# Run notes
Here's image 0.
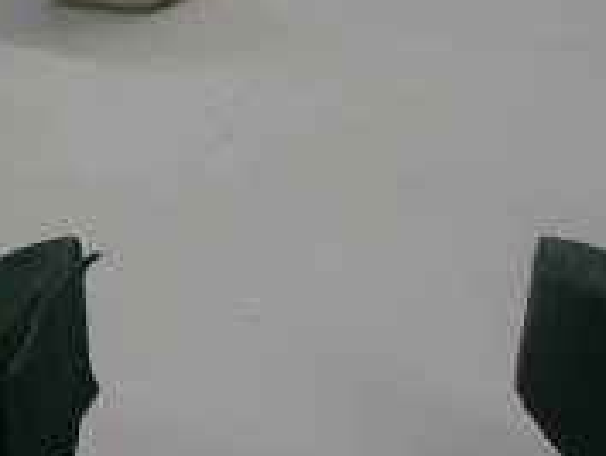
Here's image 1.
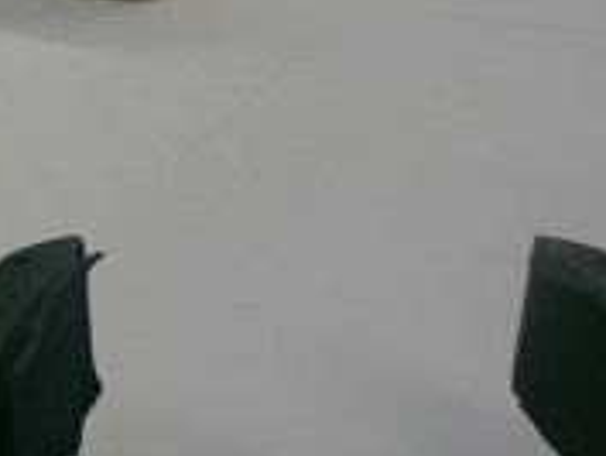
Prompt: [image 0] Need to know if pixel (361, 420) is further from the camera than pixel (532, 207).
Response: No.

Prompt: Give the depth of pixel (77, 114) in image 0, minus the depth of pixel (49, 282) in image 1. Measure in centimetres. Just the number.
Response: 21

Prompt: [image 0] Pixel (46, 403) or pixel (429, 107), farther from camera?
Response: pixel (429, 107)

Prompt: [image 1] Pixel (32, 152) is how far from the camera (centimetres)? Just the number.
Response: 26

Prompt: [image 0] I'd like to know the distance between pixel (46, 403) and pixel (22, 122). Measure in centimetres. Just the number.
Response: 23

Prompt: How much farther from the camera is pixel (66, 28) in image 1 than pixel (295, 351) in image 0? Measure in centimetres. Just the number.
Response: 16

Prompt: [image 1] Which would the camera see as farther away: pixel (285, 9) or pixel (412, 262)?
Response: pixel (285, 9)

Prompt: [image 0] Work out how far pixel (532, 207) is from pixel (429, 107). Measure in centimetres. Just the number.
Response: 7

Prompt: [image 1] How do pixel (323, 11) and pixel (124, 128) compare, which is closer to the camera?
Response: pixel (124, 128)

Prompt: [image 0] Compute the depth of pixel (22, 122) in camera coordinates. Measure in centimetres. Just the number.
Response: 29

